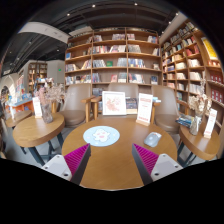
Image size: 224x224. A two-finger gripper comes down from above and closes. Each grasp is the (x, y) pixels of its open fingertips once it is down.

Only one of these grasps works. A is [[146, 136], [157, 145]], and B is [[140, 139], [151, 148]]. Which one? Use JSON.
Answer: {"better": "A", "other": "slips"}

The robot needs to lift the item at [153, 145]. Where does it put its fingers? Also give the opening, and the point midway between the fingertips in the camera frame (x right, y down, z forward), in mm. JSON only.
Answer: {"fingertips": [[144, 137], [155, 146]], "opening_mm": 84, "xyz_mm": [188, 149, 387]}

